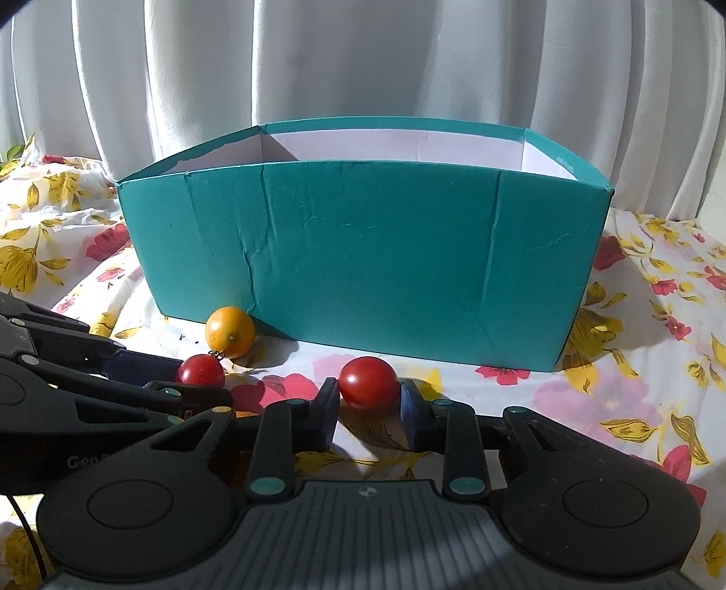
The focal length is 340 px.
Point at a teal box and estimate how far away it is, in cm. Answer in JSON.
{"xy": [407, 236], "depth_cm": 14.6}
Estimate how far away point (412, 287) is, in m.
0.162
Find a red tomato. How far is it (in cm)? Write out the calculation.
Location: (369, 385)
Edge pixels: (369, 356), (369, 410)
Size in pixels = 410 - 356 = 54 px
True size ≈ 2.3 cm
Distance = focal length × true size / size in pixels = 340 × 2.3 / 54 = 14.5 cm
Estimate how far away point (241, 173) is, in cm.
14.4
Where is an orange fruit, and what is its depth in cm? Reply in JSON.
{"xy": [230, 328], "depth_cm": 17.8}
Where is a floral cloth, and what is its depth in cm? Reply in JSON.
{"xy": [641, 377], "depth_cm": 16.1}
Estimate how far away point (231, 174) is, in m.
0.145
